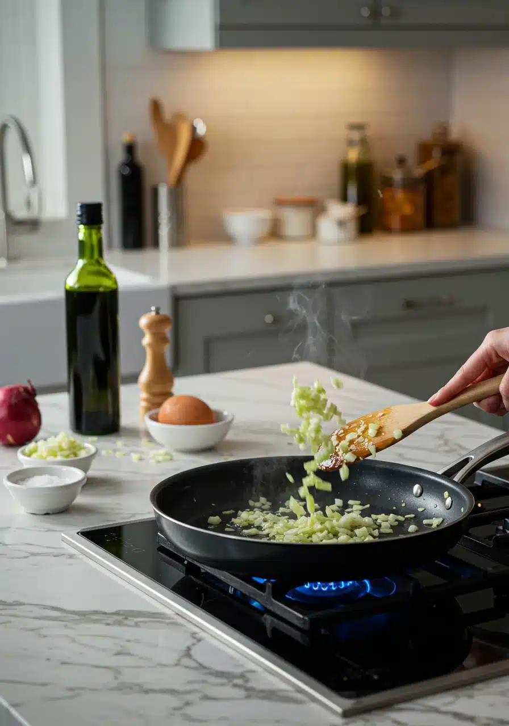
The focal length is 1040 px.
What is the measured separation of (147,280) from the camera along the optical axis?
289 cm

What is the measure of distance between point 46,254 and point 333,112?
1168 millimetres

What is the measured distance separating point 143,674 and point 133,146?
8.77 ft

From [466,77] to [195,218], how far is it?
3.95 ft

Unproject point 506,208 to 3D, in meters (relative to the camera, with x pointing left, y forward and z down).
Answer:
(-0.94, 3.86, -0.57)

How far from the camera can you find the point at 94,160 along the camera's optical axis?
340 centimetres

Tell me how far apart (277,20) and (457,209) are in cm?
114

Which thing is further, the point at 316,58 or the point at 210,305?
the point at 316,58

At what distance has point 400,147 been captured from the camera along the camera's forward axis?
3.93 metres

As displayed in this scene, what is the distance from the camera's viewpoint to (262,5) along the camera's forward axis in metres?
3.06

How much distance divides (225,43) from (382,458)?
6.15 feet

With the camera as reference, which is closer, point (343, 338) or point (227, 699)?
point (227, 699)

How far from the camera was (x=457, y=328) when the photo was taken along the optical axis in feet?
10.6

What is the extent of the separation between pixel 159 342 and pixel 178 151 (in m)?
1.76

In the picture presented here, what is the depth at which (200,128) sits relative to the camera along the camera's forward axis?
3.39 m

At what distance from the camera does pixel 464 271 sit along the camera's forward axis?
3.20 metres

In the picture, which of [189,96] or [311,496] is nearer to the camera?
[311,496]

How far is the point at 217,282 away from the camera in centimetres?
286

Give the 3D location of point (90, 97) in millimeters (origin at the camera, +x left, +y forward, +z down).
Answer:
(528, 3352, -856)

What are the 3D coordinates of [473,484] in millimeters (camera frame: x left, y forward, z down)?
(-294, 1397, 163)

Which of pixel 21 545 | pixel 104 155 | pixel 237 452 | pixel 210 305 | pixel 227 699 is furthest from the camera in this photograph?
pixel 104 155

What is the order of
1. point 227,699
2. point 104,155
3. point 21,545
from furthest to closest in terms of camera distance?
point 104,155 → point 21,545 → point 227,699

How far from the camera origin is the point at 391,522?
46.5 inches
